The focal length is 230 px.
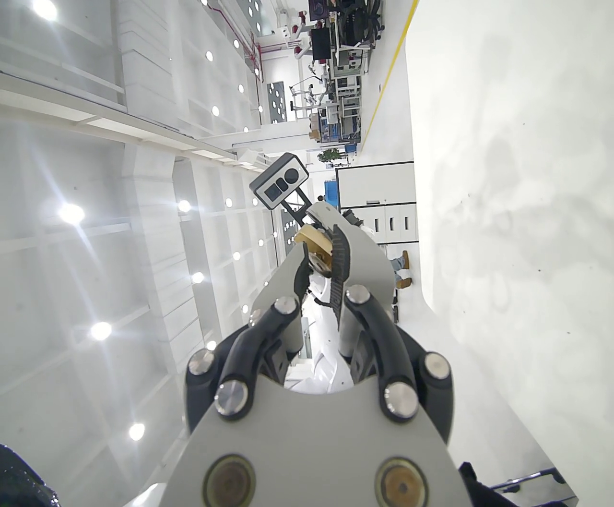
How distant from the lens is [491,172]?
26.1 cm

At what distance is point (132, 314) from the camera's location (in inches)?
119.70

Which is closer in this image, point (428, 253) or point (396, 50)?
point (428, 253)

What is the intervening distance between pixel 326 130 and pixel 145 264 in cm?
466.5

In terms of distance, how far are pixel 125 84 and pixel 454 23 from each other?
4.298m

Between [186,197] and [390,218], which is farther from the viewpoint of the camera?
[186,197]

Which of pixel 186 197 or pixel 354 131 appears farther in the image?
pixel 354 131

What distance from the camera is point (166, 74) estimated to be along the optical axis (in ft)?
11.301

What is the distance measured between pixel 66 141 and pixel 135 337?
259.6 centimetres

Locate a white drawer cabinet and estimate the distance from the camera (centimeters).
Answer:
(379, 196), 194.0 centimeters

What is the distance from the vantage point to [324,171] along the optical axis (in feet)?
20.261

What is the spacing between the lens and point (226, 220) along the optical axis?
508.3cm

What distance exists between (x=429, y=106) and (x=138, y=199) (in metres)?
3.744

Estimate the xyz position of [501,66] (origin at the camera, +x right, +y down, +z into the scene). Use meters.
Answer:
(0.195, -0.178, 0.217)

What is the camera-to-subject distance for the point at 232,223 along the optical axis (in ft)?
17.731

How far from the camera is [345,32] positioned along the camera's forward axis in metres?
3.491

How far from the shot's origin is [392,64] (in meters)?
2.909

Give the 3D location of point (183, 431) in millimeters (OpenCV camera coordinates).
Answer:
(-2112, 3160, 3541)
